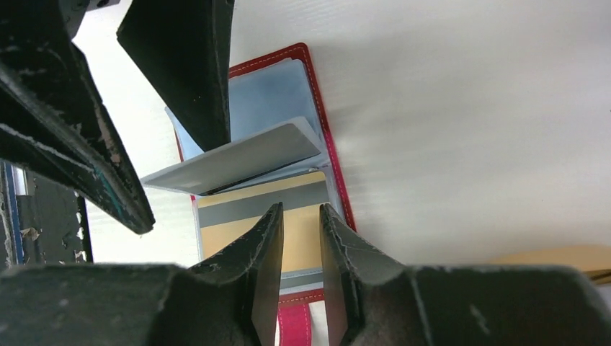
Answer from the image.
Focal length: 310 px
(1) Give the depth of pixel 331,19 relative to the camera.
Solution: 19.5 cm
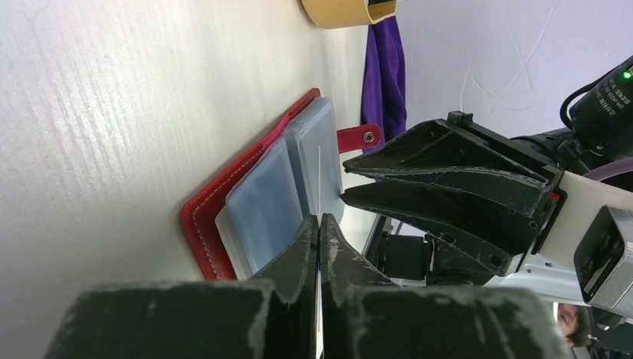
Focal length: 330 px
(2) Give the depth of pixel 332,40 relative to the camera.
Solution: 28.5 cm
